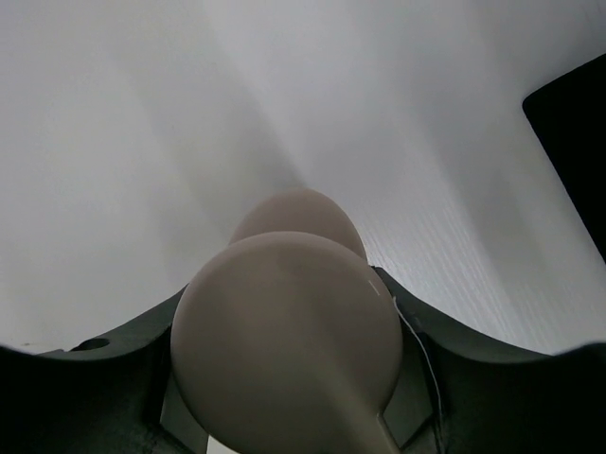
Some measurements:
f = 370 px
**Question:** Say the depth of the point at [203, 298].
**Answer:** 8 cm

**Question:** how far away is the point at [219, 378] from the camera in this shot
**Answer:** 7 cm

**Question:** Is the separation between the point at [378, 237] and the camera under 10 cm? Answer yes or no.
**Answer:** no

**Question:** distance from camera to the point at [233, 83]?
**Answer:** 26 cm

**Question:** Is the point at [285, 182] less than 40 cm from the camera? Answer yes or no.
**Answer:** yes

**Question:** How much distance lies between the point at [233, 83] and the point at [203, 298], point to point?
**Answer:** 22 cm

